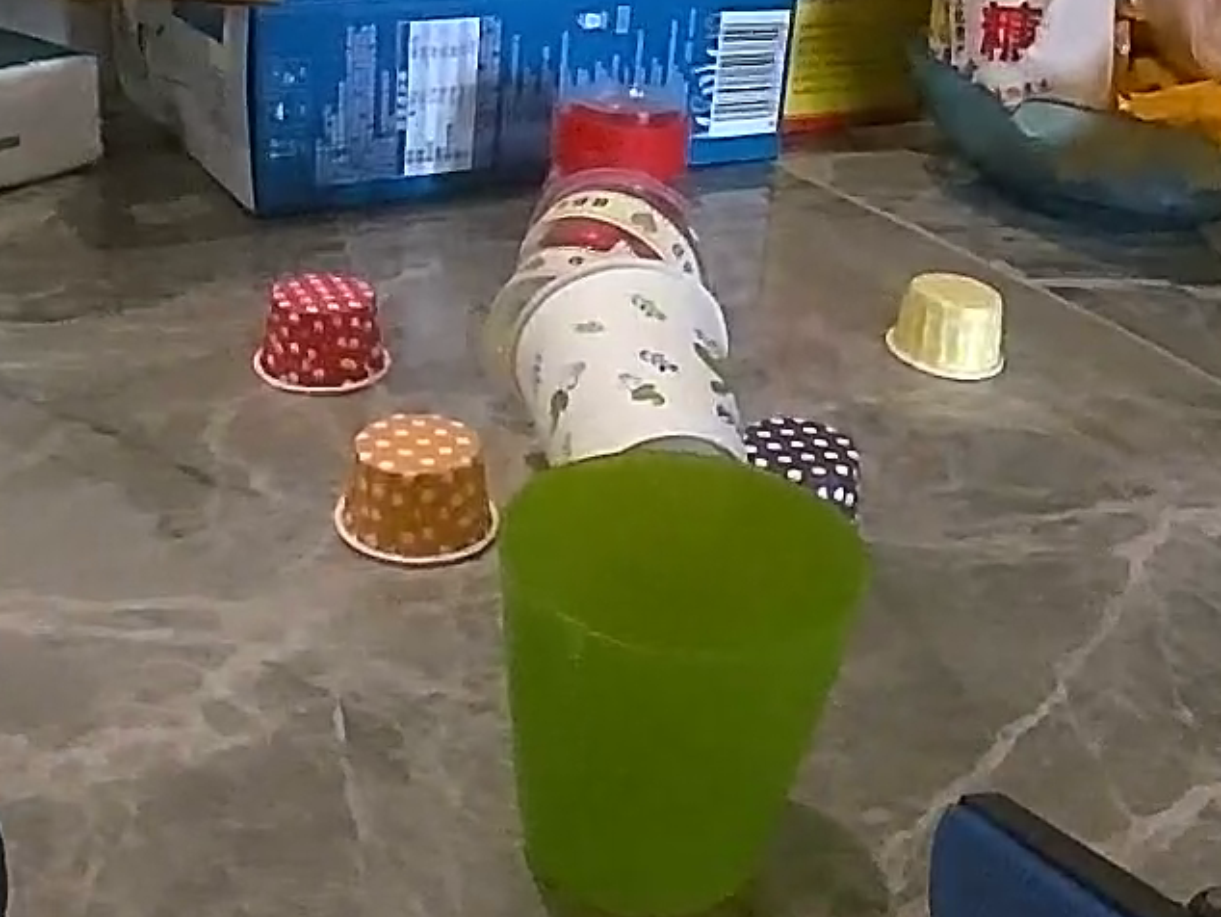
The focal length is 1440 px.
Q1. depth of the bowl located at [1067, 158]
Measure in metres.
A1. 0.666 metres.

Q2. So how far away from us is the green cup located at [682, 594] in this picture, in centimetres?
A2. 29.8 centimetres.

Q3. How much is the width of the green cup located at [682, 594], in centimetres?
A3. 6.2 centimetres.

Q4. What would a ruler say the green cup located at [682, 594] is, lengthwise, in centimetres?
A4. 10.0 centimetres.

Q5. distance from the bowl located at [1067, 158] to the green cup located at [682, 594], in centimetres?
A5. 48.6 centimetres.

